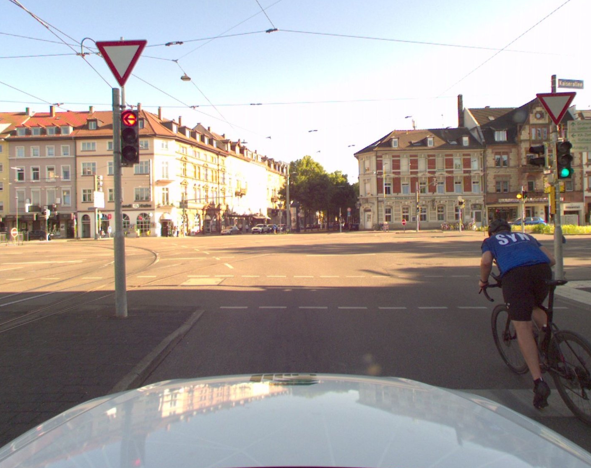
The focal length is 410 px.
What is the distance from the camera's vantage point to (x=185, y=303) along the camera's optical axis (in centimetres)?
723

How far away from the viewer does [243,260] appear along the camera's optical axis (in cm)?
1481

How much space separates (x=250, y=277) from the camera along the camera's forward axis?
10587mm

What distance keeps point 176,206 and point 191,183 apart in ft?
20.3

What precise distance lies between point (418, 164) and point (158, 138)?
122 ft

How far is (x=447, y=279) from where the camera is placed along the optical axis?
409 inches

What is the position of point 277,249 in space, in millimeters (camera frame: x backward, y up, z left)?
(-20370, -739, 906)

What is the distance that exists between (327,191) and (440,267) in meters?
57.1

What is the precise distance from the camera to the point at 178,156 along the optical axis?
196 feet

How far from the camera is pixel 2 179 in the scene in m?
56.3

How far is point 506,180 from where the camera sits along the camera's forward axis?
5838cm

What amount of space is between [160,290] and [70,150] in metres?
57.9

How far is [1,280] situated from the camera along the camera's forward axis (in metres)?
10.6

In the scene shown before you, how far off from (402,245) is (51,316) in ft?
61.4

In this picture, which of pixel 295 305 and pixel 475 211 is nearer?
pixel 295 305

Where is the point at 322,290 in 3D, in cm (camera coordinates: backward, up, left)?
(-871, -116, -55)

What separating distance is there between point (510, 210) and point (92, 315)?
204 ft

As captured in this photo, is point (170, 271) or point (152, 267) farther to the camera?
point (152, 267)

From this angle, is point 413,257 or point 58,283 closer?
point 58,283

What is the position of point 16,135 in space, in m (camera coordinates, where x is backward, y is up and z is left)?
(-56.53, 13.99, 40.36)

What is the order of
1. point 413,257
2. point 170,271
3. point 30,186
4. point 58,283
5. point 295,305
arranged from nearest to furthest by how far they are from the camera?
point 295,305 < point 58,283 < point 170,271 < point 413,257 < point 30,186

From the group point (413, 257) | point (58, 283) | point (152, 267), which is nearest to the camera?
point (58, 283)

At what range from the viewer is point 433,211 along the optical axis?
5814 centimetres
